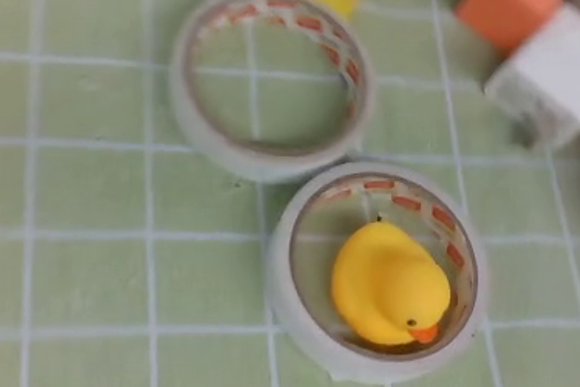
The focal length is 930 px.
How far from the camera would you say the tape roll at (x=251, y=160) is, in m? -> 0.385 m
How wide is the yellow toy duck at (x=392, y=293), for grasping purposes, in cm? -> 5.2 cm
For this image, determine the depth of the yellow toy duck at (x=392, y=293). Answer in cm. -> 35.9 cm
